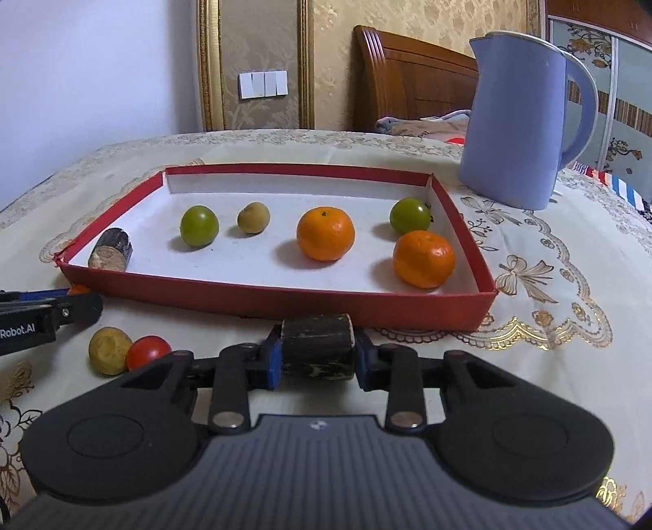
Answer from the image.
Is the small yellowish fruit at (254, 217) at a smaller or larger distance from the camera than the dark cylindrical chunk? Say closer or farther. farther
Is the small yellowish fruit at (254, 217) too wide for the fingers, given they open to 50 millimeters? no
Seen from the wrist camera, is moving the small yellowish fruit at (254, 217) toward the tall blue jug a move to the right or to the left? right
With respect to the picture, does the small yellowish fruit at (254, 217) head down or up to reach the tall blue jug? up
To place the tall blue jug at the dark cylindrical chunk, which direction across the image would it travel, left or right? left
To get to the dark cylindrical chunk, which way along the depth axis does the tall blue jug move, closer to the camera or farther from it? closer
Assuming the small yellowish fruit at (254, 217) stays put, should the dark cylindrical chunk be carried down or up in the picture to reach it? up
